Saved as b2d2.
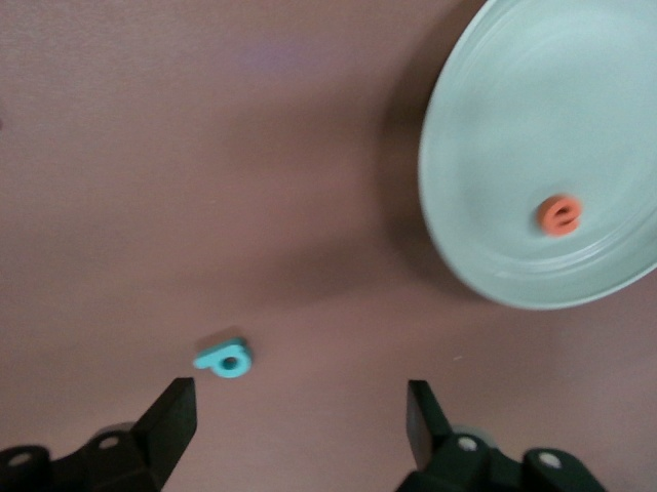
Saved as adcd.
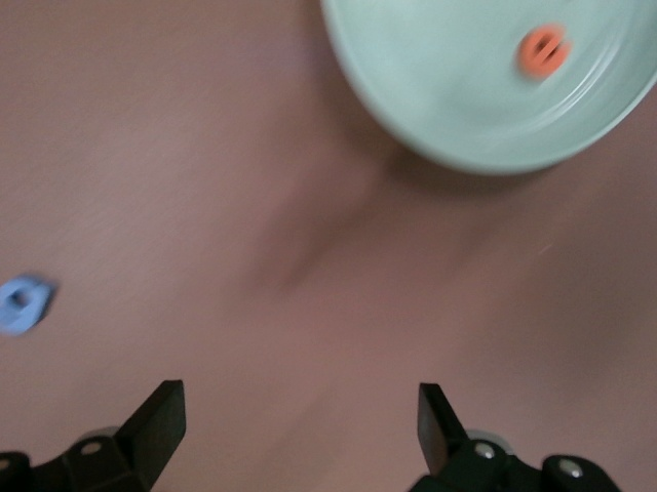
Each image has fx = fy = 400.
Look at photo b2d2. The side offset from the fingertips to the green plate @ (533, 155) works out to 0.128 meters right.
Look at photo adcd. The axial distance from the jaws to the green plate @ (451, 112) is 0.076 meters.
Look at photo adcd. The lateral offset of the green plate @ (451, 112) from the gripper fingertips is 0.080 meters right.
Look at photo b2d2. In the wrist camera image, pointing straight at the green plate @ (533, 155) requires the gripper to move up.
